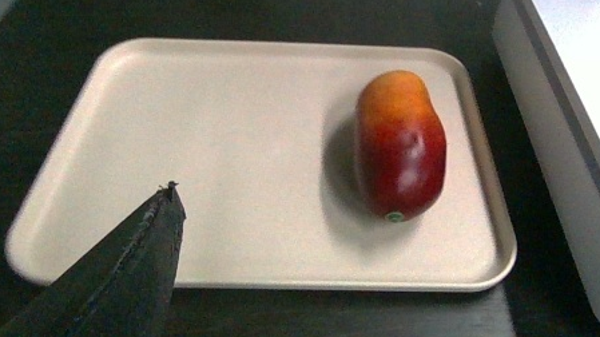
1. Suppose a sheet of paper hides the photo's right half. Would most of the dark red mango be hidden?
Yes
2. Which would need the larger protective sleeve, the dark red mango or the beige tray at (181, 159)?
The beige tray
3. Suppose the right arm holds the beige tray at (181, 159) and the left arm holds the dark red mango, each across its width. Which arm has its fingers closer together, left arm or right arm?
Left arm
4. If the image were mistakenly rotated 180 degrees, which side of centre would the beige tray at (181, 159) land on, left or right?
Right
